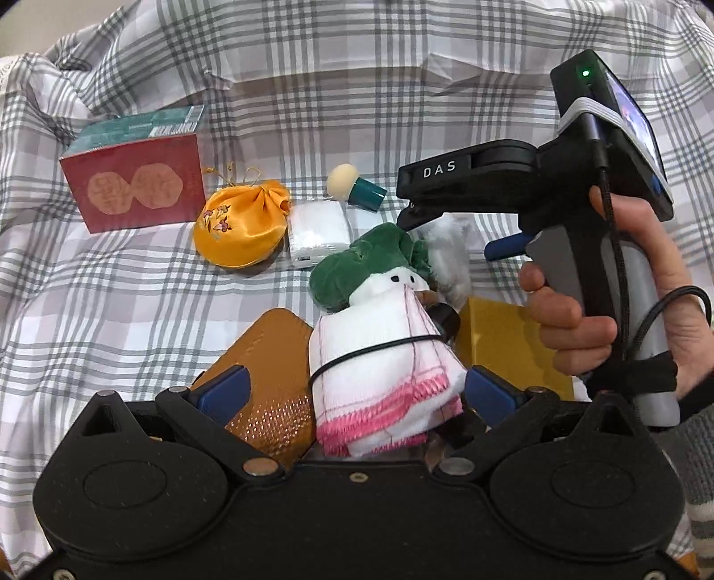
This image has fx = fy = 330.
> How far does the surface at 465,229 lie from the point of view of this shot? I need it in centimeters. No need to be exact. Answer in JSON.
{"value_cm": 32}
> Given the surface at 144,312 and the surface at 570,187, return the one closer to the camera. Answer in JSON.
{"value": "surface at 570,187"}
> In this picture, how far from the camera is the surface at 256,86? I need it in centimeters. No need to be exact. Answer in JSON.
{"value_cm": 25}
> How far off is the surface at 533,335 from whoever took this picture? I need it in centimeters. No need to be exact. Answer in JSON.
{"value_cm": 22}
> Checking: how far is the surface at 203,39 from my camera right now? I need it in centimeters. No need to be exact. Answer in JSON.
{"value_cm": 21}
